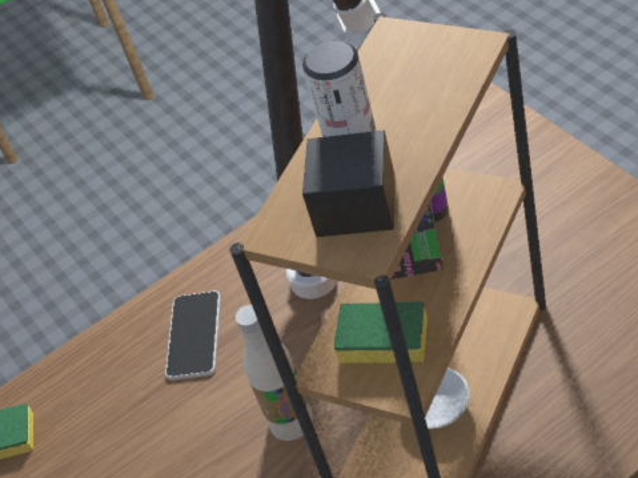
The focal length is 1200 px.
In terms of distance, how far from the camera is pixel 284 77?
1.501 meters

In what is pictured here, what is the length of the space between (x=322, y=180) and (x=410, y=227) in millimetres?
97

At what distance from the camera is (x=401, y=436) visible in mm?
1528

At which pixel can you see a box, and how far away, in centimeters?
(349, 184), 109.7 centimeters

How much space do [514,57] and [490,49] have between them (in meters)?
0.042

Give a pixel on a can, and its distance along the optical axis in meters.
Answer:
(338, 89), 1.105 meters

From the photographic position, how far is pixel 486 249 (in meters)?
1.398

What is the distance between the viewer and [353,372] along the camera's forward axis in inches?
52.04

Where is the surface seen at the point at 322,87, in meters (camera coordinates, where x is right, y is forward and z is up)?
(0.004, 1.104, 0.139)

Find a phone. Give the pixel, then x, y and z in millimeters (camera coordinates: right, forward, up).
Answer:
(193, 336), at (-178, 1718, -138)

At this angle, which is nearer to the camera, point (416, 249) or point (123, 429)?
point (416, 249)

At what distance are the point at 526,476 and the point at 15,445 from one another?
26.95 inches

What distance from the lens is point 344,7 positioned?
1.619 metres

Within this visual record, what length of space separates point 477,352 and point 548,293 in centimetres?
14.2

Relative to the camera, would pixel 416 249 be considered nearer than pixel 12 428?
Yes

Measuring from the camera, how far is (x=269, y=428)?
158.1cm

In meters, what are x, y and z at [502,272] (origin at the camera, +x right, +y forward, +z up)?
(0.259, 1.688, -0.047)

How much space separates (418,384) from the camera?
129.3cm

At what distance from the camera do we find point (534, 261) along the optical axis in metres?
1.555
